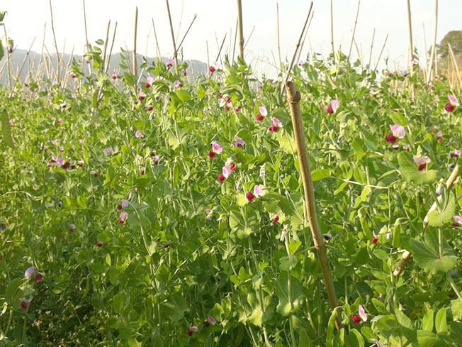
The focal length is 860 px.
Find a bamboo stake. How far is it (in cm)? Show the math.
Position in the image: (309, 190)
Endpoints: (288, 81), (339, 318)
Span in the image = sqrt((339 - 288)^2 + (318 - 81)^2) = 242 px
Actual span ≈ 49.8 cm
Distance from the camera = focal length * actual span / span in the image = 860 * 49.8 / 242 = 177.0 cm
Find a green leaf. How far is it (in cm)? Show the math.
Position in the image: (432, 257)
Endpoints: (412, 248), (453, 266)
Span in the image = sqrt((453 - 412)^2 + (266 - 248)^2) = 45 px
Actual span ≈ 9.0 cm
Distance from the camera = focal length * actual span / span in the image = 860 * 9.0 / 45 = 172.0 cm
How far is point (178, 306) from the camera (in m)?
2.241
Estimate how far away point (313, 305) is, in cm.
210.3
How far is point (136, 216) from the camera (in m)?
2.221
